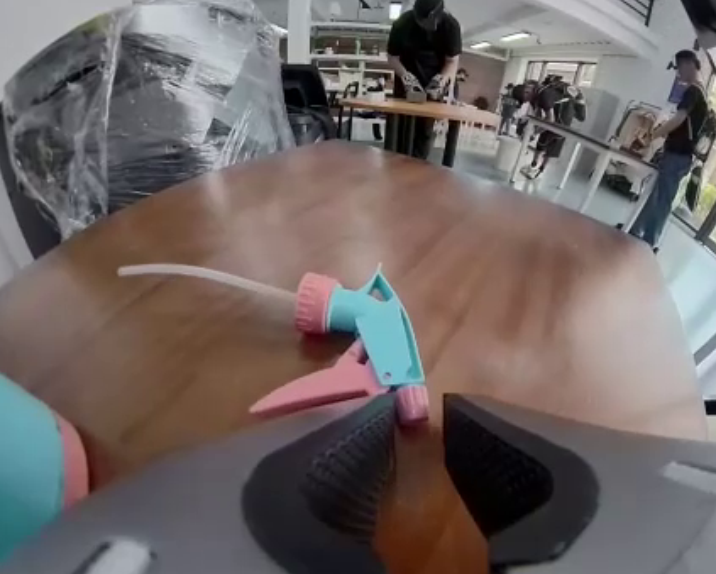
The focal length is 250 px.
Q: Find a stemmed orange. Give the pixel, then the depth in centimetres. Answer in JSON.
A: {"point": null, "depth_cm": null}
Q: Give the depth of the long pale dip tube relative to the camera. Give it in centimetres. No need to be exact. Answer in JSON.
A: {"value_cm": 18}
